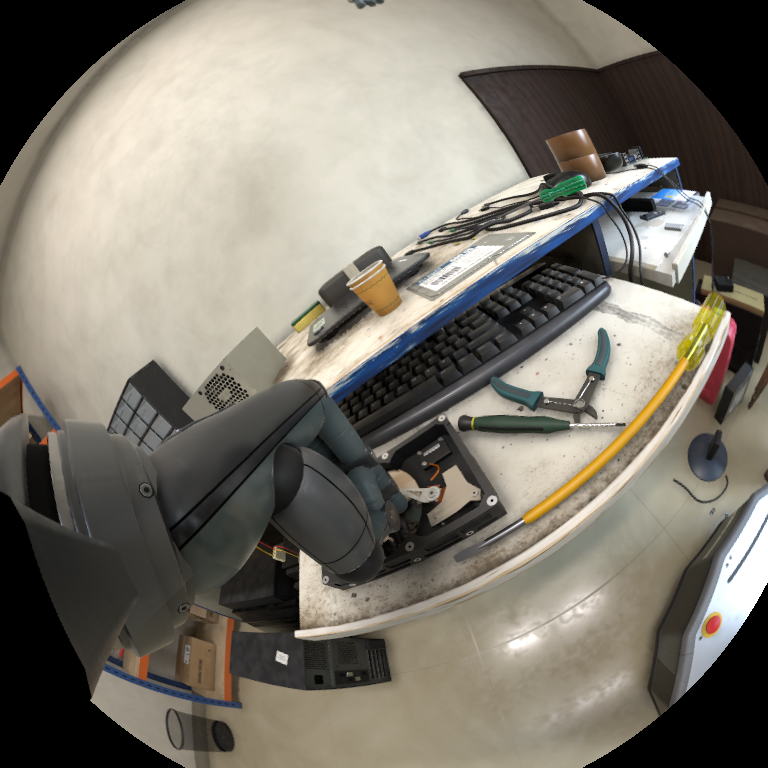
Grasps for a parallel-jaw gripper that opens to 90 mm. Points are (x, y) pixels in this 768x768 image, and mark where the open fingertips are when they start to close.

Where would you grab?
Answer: [[512, 444], [521, 413]]

